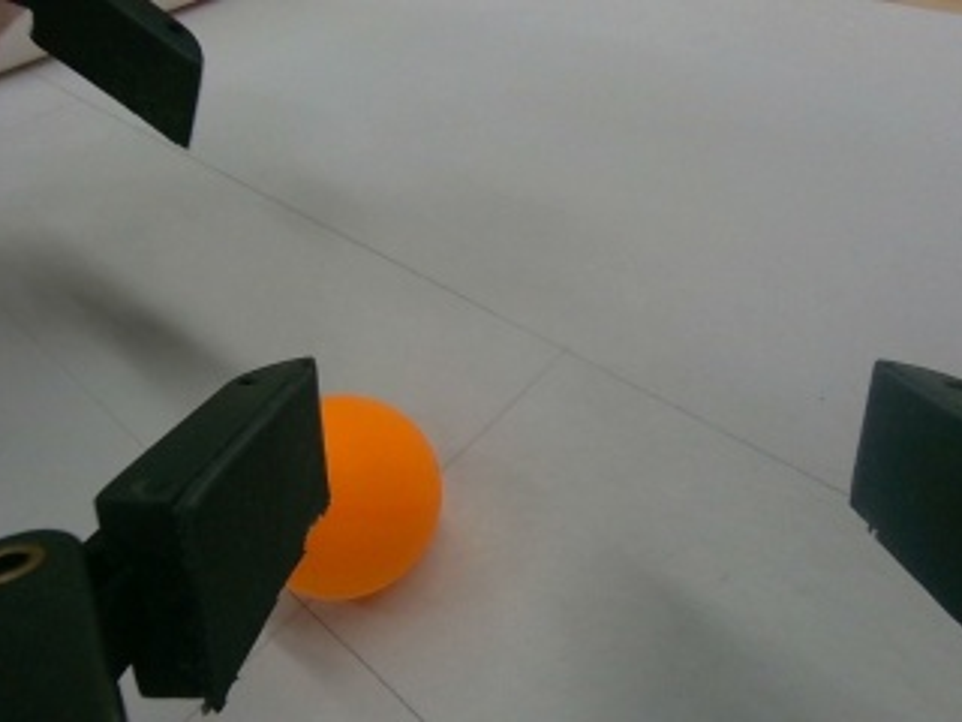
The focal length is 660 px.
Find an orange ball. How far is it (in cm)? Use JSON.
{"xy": [368, 543], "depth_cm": 11.8}
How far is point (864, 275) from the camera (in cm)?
19.7
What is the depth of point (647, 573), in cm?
13.8
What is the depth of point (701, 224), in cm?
22.0
